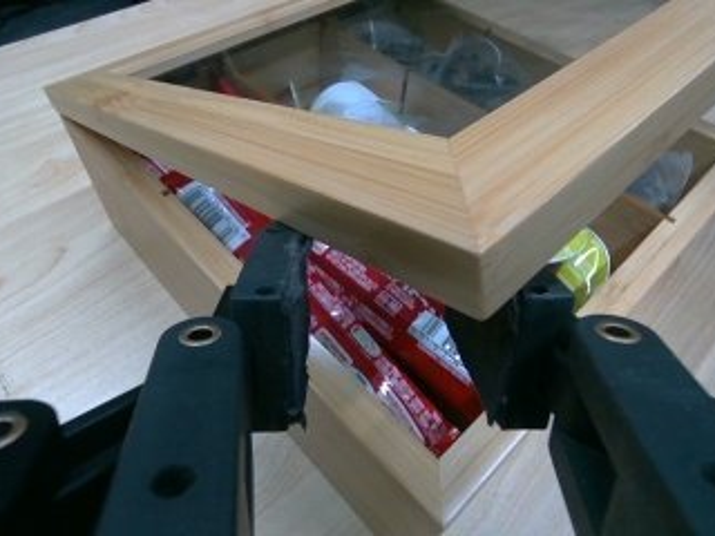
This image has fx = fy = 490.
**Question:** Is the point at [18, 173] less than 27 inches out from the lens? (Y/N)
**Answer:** Y

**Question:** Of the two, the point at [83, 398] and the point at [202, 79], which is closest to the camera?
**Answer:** the point at [83, 398]

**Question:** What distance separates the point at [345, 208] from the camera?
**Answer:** 3.3 inches

